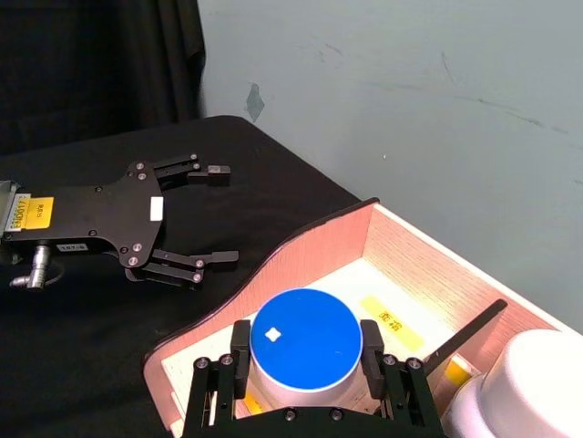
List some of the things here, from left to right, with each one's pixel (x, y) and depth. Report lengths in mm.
- black curtain: [71, 70], 725 mm
- white plastic bottle: [534, 389], 101 mm

